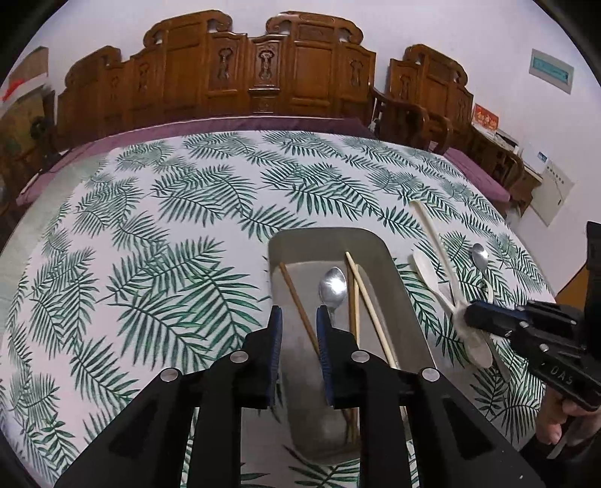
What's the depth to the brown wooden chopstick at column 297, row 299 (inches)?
9.3 in
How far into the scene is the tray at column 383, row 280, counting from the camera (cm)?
23.6 cm
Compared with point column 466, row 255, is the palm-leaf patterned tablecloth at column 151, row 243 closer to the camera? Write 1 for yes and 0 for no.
1
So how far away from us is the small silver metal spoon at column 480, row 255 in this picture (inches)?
11.8 in
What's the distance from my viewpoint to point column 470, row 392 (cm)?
17.5 cm
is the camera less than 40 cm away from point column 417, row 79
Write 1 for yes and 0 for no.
0
